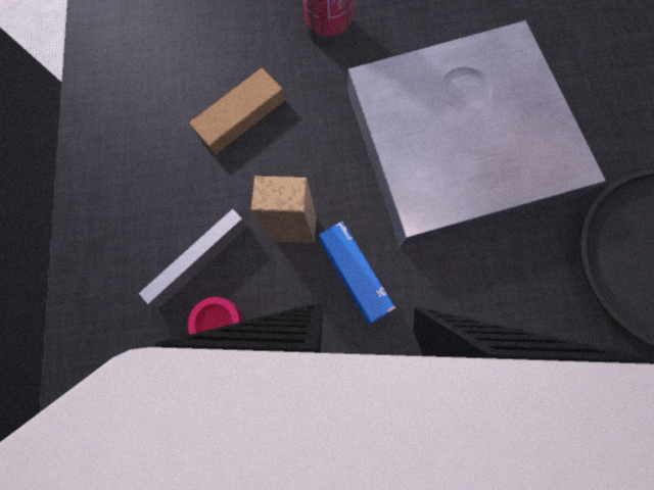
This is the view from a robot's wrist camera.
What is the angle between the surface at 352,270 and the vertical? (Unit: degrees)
90

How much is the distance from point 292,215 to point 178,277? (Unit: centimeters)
11.2

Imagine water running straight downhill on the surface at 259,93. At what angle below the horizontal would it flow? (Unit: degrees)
0

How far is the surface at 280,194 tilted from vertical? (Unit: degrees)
90

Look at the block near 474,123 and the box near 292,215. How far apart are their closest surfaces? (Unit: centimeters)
5.9

